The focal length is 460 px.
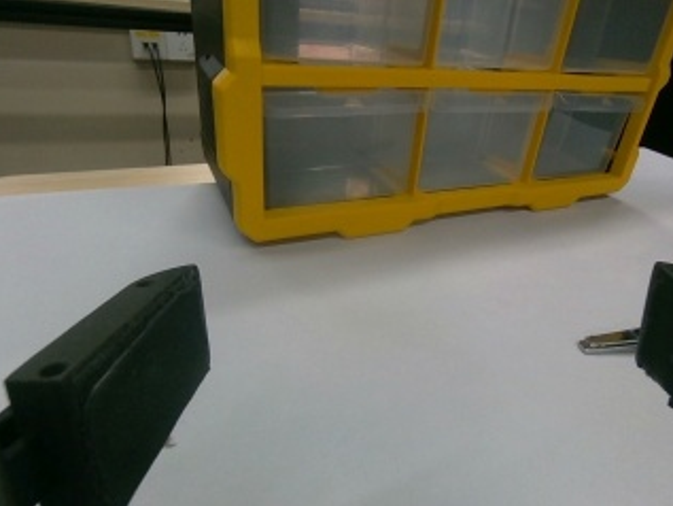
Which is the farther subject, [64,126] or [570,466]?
[64,126]

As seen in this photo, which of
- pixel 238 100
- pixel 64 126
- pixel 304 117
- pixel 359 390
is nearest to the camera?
pixel 359 390

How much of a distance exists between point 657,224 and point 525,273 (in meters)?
0.194

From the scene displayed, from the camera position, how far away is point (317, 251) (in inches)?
12.65

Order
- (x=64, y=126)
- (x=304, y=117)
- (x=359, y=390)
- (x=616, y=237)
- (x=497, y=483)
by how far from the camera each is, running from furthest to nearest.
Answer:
(x=64, y=126)
(x=616, y=237)
(x=304, y=117)
(x=359, y=390)
(x=497, y=483)

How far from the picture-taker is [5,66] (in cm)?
114.8

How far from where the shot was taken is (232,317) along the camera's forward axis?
25.7 cm

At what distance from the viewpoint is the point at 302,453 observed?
18.9cm

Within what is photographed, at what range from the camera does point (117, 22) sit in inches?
38.91

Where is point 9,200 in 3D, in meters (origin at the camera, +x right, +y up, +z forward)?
(-0.237, 0.038, 0.356)

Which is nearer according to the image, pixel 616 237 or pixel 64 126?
pixel 616 237

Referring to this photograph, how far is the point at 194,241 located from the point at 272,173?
0.239 ft

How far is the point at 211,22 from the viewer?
28.7 cm

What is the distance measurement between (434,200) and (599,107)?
6.92 inches

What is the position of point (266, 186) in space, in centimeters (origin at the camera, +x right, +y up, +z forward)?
(-4.5, 4.4, 30.8)

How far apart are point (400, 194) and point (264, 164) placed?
11.1 centimetres

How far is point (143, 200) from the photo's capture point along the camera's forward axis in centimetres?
37.1

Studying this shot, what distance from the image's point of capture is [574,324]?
271 mm

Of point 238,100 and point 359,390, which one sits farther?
point 238,100

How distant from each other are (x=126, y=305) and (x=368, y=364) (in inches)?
6.65

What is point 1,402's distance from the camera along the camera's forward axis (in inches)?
7.92

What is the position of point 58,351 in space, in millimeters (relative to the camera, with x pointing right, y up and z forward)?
(-39, -14, 67)

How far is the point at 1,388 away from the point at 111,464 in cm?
18.3
